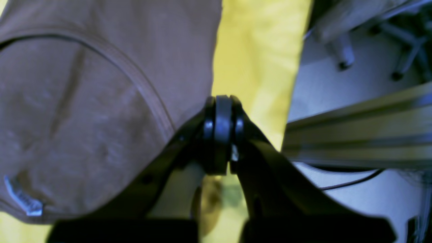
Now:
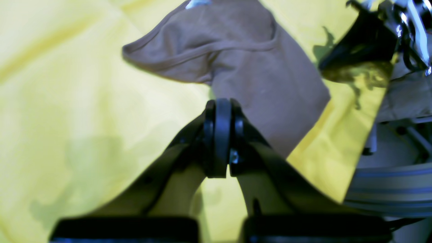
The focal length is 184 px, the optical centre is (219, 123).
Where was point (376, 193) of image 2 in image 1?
[323, 152]
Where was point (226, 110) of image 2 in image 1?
on the gripper
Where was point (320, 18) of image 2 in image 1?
out of view
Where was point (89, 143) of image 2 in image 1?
out of view
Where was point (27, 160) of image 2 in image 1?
out of view
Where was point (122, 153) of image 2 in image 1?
out of view
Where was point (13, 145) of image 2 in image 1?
out of view
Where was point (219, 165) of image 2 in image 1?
on the gripper
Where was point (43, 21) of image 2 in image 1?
out of view
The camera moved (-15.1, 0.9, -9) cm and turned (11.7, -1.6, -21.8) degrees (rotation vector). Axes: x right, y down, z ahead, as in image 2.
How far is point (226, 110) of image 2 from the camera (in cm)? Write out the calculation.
Same point in image 1: it moves with the camera, so can't triangulate
Depth by eye ≈ 10.2 cm
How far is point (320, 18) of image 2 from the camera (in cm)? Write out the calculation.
Same point in image 1: out of view, so can't triangulate
Depth by eye ≈ 36.2 cm
